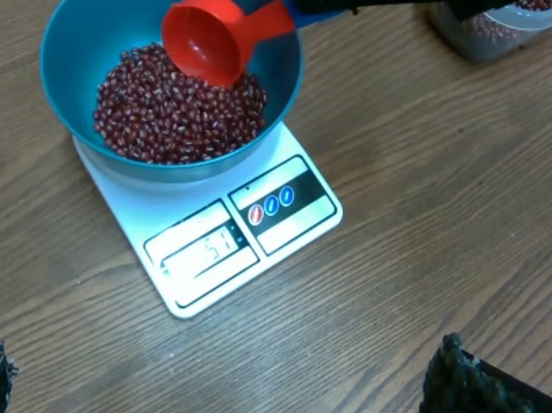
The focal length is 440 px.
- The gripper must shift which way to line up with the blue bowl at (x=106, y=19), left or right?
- Left
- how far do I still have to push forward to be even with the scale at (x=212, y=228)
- Around 21.7 cm
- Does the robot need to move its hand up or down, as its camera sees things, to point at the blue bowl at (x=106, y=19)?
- Up
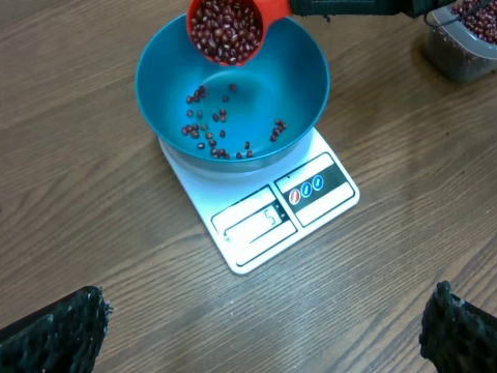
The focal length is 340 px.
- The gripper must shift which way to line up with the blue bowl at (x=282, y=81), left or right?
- Right
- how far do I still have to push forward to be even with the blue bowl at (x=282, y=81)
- Around 30.3 cm
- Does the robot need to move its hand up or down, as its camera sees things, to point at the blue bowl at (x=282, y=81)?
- Up
